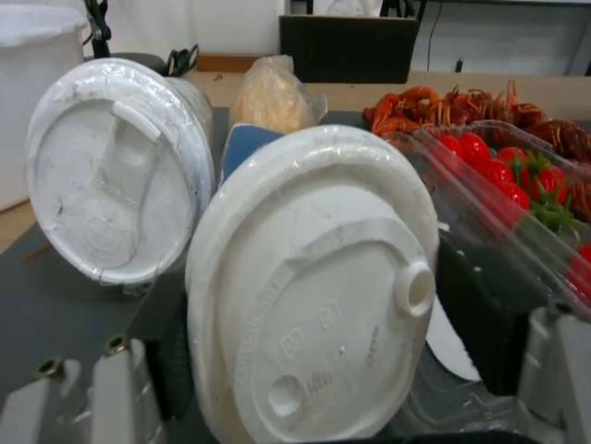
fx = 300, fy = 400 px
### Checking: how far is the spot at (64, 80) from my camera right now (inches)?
5.1 inches

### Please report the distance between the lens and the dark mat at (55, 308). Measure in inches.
6.3 inches

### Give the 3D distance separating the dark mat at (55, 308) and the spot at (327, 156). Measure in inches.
6.5 inches

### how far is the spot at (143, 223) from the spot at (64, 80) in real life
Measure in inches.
2.2 inches

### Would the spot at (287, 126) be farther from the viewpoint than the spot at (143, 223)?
yes

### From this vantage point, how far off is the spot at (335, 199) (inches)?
3.3 inches

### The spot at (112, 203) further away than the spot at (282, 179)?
yes

